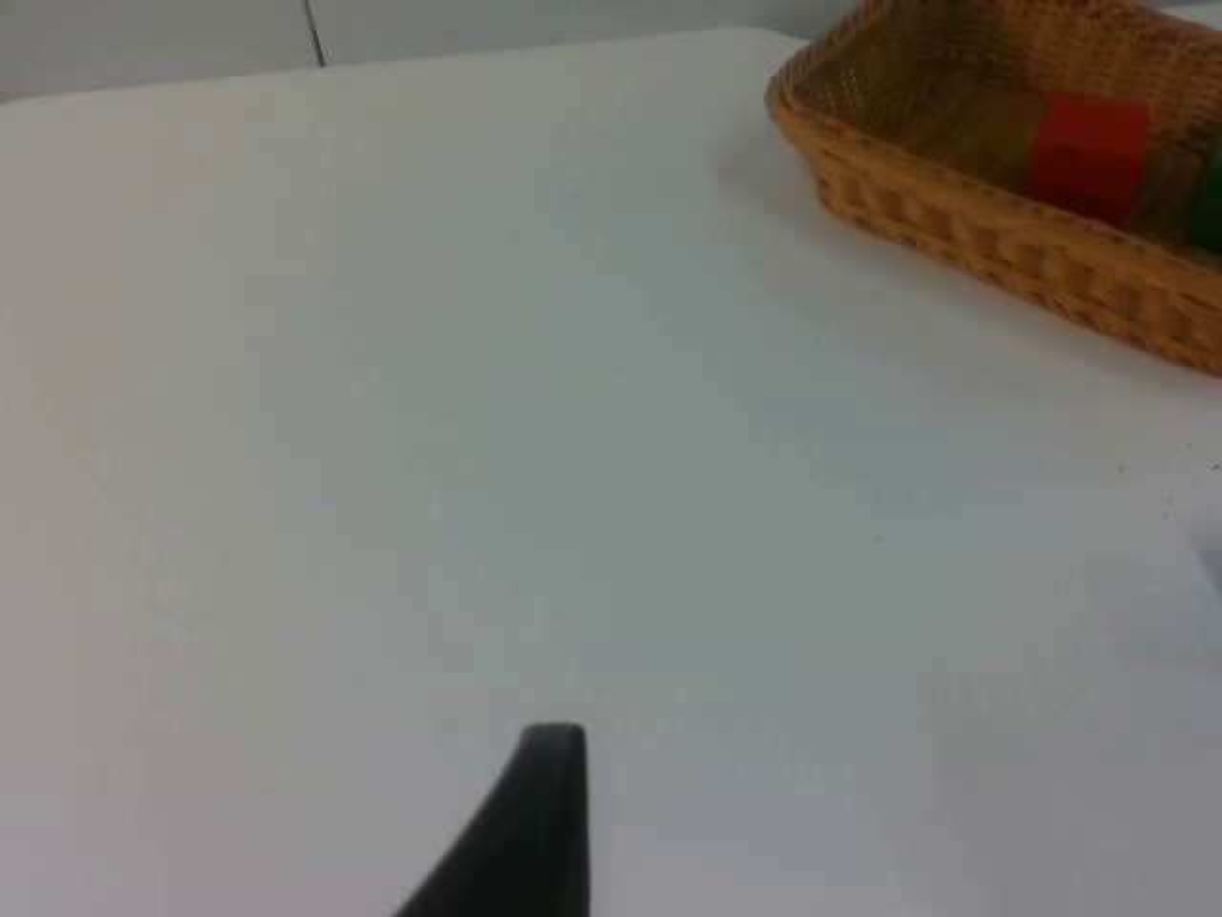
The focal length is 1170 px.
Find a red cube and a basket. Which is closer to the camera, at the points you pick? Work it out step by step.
Red cube: pixel (1093, 142), depth ≈ 55.0 cm
Basket: pixel (909, 106), depth ≈ 66.1 cm
Compare the depths: 55.0 < 66.1
Answer: red cube
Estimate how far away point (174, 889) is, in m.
0.400
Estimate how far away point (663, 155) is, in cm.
66.2
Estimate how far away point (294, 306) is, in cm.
59.0
